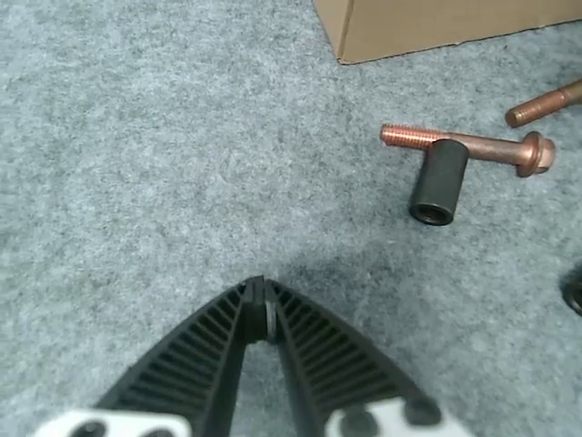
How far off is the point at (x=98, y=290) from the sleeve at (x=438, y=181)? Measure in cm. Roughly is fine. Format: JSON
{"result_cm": 13}

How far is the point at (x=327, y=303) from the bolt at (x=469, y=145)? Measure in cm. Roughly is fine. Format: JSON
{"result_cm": 8}

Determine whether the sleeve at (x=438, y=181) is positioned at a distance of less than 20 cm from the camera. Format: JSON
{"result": true}

